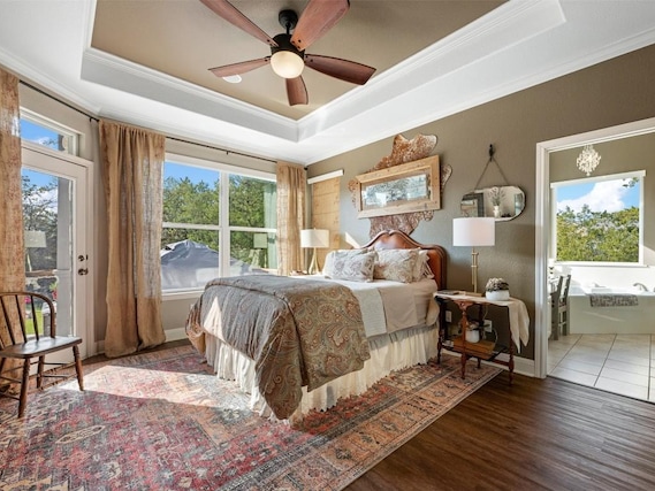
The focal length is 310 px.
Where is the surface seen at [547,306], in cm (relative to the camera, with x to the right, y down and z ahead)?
(200, 55, 275)

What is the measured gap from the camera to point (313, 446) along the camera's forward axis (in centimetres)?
183

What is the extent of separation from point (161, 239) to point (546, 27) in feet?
14.5

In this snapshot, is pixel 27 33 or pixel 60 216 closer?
pixel 27 33

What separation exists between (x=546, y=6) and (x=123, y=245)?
450 cm

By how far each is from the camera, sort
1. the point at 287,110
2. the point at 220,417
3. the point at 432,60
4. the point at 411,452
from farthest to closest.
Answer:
1. the point at 287,110
2. the point at 432,60
3. the point at 220,417
4. the point at 411,452

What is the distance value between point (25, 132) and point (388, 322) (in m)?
3.63

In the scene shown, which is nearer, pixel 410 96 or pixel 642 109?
pixel 642 109

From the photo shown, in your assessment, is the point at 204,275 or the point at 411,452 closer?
the point at 411,452

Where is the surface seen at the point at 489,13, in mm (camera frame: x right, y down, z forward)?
(1244, -1775, 2339)

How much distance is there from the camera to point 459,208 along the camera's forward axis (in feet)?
11.0

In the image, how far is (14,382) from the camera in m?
2.38

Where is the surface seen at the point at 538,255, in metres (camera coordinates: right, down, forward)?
(1.90, 0.09, 2.73)

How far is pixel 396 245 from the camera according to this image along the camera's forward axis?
393 centimetres

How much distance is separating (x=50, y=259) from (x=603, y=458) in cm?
454

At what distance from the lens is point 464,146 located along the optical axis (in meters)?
3.31

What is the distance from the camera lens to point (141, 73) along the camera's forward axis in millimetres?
3258

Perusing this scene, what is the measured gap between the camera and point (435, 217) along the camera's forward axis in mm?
3589

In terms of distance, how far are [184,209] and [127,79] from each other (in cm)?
165

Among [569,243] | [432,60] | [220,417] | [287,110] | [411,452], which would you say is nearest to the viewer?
[411,452]

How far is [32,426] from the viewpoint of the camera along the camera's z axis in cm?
213

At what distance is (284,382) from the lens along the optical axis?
1.90 m

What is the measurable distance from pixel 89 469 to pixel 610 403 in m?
3.39
